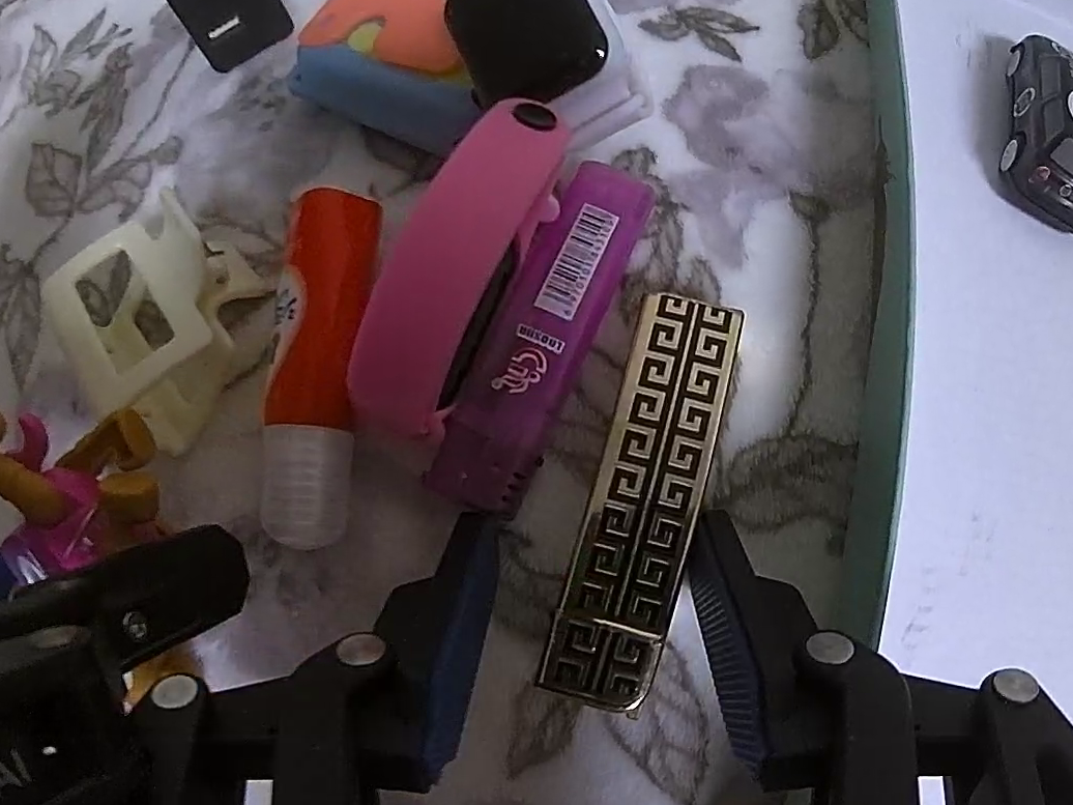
Question: Of the two sideways gaps around the car, is the gap to the left border the larger one?
Answer: yes

Question: If the car stays put and the patterned bar is nudged so they touch, which way is the patterned bar nudged, left or right, as the camera sees it?
Answer: right

Question: If the image is covered over from the bottom upward, is the patterned bar hidden before the car?
Answer: yes

